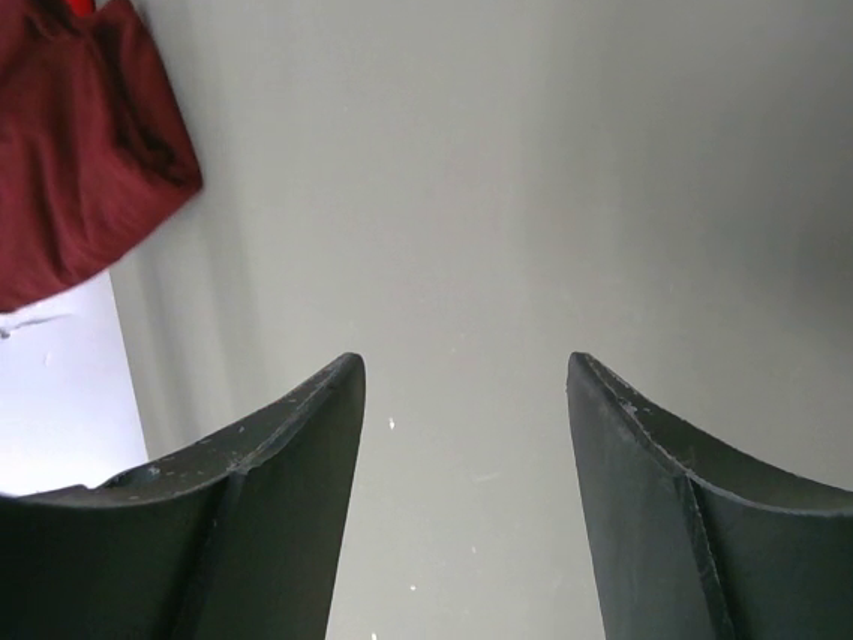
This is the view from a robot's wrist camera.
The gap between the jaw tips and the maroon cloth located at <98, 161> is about 14.7in.
